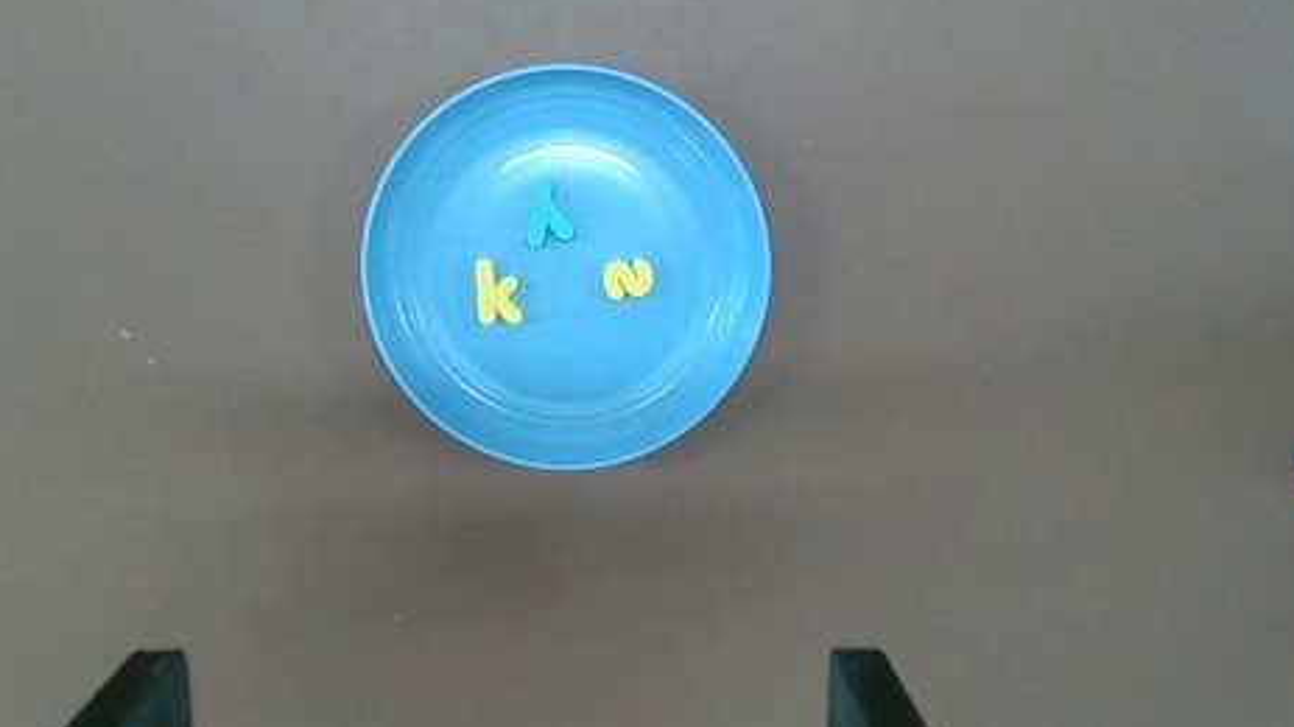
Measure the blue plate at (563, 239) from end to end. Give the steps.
True span ≈ 19.8 cm
Opposite edges: (361, 267), (769, 267)
Span in pixels = 769 − 361 = 408 px
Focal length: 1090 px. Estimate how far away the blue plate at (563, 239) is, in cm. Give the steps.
Depth = focal length × true span ÷ span in pixels = 1090 × 19.8 ÷ 408 = 52.9 cm
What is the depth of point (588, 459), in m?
0.54
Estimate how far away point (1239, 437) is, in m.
0.56
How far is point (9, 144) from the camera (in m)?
0.54
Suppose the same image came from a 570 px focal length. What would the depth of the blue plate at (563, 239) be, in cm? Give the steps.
Depth = focal length × true span ÷ span in pixels = 570 × 19.8 ÷ 408 = 27.7 cm
